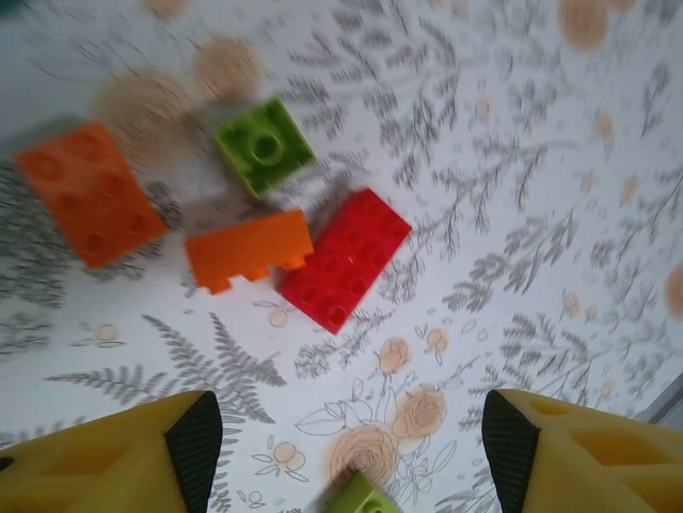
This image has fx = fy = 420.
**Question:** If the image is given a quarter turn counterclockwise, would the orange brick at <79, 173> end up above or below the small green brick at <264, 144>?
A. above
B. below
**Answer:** B. below

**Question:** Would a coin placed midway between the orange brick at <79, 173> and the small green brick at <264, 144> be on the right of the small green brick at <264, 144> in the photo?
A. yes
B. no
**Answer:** B. no

